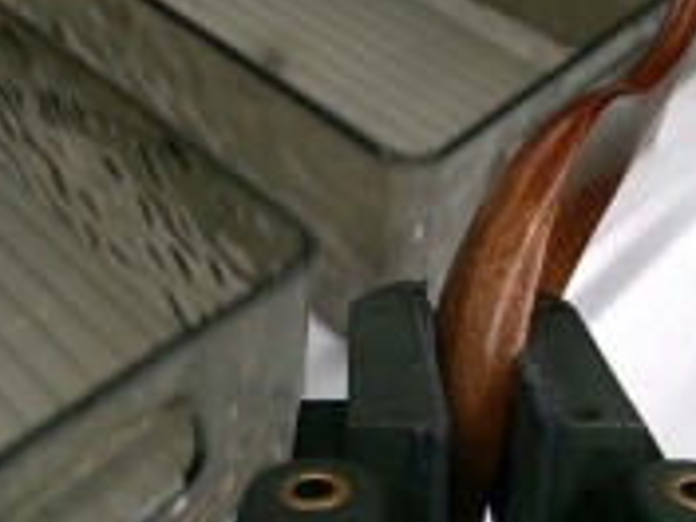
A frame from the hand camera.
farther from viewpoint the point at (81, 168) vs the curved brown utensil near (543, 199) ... the point at (81, 168)
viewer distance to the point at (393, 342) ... 9.5 cm
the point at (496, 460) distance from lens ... 9.1 cm
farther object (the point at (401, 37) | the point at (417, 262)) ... the point at (401, 37)
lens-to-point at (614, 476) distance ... 7.6 cm
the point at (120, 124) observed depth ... 20.4 cm
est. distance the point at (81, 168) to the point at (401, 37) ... 15.8 cm
